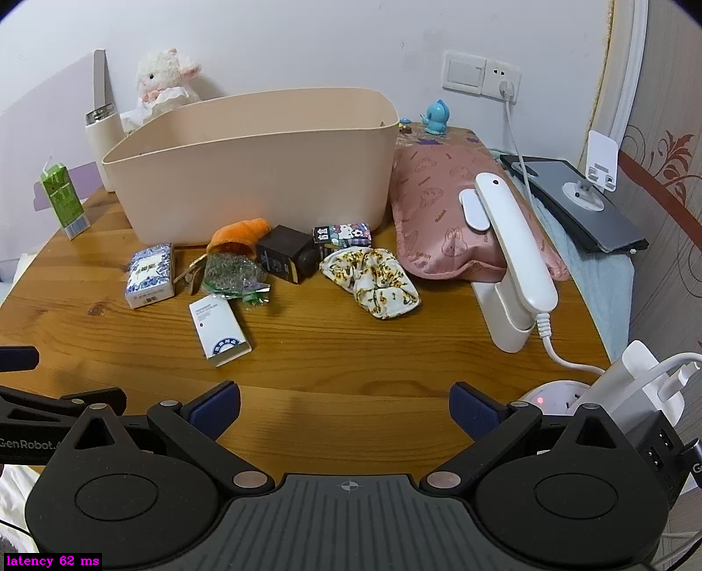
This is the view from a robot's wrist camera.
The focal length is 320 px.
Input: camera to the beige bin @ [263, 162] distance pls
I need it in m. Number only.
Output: 0.243
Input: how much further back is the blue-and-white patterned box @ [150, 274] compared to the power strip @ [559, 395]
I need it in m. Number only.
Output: 0.085
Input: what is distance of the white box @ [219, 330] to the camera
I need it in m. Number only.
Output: 0.232
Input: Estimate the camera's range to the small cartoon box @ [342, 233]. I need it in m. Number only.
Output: 0.293
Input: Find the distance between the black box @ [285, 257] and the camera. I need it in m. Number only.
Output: 0.266
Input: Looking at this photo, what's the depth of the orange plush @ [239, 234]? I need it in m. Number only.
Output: 0.263
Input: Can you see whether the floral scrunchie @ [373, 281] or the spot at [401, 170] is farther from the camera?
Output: spot at [401, 170]
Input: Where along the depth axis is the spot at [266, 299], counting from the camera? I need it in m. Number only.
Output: 0.253
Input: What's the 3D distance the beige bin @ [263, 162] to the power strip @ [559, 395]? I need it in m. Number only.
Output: 0.279
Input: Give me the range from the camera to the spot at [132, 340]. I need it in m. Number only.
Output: 0.241
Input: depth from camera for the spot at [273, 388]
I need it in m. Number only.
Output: 0.219
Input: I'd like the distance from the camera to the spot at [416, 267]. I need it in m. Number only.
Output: 0.256
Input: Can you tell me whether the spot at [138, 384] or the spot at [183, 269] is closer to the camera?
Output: spot at [138, 384]
